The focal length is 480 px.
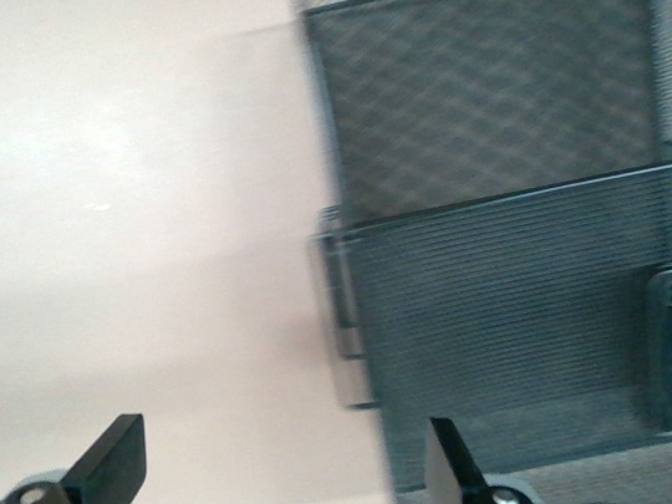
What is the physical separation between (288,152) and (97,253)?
16.0cm

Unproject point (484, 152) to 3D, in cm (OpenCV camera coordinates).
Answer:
(10.7, -7.2, 35.0)

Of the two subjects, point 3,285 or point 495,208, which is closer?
point 495,208

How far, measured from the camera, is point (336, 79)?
1.105 feet

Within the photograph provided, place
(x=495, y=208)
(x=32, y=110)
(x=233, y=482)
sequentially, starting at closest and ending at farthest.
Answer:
(x=495, y=208)
(x=32, y=110)
(x=233, y=482)

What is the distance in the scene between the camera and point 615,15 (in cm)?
33.8

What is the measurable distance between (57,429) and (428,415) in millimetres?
302

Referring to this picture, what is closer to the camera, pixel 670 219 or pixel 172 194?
pixel 670 219

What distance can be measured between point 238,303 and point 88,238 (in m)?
0.120

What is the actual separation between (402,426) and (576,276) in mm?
112

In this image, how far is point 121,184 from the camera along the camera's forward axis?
0.344 m

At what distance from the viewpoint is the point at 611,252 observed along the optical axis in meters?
0.230

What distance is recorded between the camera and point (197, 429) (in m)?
0.376

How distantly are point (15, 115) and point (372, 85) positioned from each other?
0.834 feet

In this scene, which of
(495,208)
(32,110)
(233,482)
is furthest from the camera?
(233,482)

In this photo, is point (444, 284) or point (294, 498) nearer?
point (444, 284)

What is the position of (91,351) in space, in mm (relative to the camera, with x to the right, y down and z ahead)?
(-188, 77, 363)

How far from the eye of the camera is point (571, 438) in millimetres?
254

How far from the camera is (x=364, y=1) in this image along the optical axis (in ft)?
1.068

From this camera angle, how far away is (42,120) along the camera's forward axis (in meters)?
0.334

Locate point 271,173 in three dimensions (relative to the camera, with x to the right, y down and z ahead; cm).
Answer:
(-4.6, -5.7, 34.7)

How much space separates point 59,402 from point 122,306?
9.6 centimetres

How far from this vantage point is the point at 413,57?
337 mm
